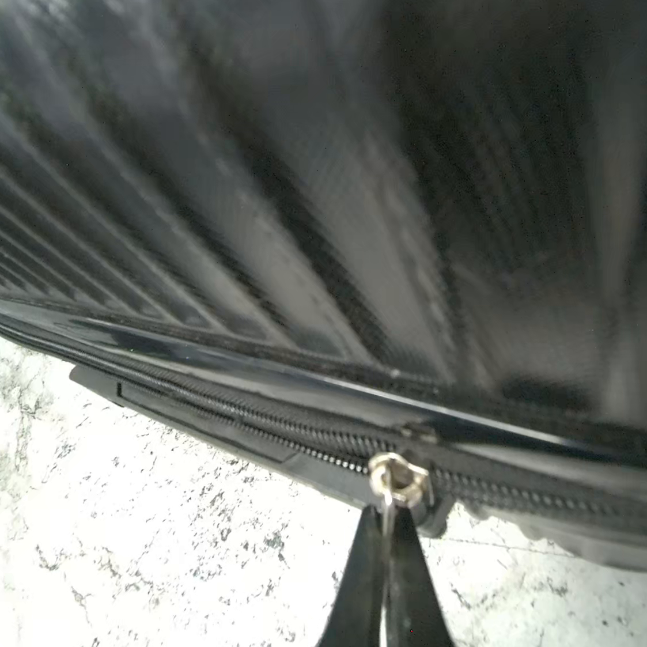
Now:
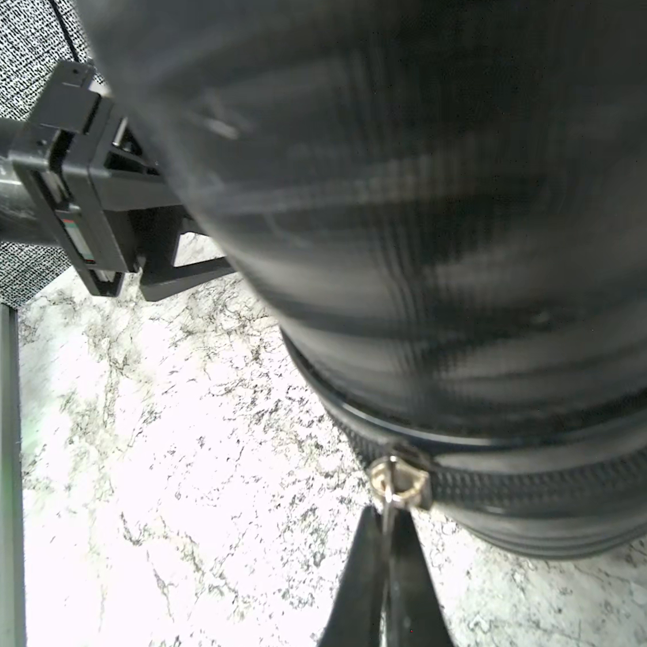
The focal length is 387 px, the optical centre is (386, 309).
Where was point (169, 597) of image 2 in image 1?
[87, 607]
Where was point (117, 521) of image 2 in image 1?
[32, 553]
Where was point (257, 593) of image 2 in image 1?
[171, 578]
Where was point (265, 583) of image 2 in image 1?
[177, 568]
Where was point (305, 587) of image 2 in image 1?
[214, 560]
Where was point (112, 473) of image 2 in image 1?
[26, 511]
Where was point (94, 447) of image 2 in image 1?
[6, 492]
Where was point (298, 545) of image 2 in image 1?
[207, 527]
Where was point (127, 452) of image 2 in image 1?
[41, 488]
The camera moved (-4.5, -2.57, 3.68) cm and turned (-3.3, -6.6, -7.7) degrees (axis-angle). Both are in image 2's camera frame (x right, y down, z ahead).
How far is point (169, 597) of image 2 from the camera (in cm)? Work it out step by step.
In image 1: (87, 607)
Lens distortion: small, but non-square pixels can throw off triangulation
Depth ≈ 21.8 cm
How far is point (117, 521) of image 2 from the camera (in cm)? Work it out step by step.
In image 1: (32, 553)
Lens distortion: small, but non-square pixels can throw off triangulation
Depth ≈ 26.3 cm
